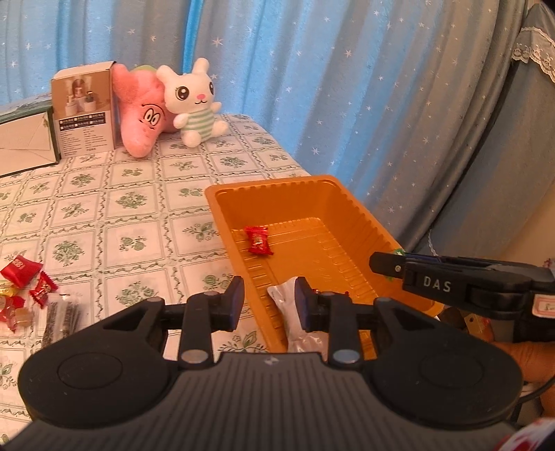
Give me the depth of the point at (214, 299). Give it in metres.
Its depth is about 0.098 m.
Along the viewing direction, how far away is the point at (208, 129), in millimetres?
Roughly 531 mm.
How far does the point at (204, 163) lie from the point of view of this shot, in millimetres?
It's 491 mm away.
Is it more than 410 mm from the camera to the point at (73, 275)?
nope
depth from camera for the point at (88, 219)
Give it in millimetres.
I'd say 324 mm.
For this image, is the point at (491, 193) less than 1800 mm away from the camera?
yep
